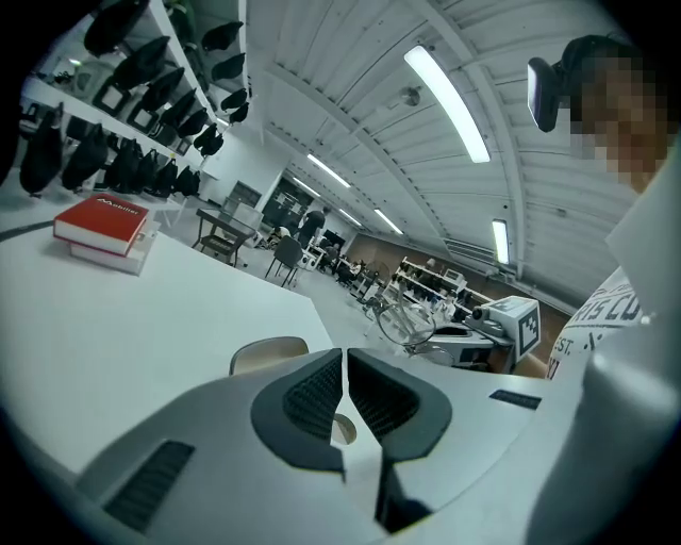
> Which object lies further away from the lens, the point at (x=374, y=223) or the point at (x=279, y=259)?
the point at (x=374, y=223)
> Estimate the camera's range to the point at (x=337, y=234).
4.67 metres
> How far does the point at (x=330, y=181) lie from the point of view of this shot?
4.12 metres
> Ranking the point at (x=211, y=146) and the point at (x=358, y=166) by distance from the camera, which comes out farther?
the point at (x=358, y=166)
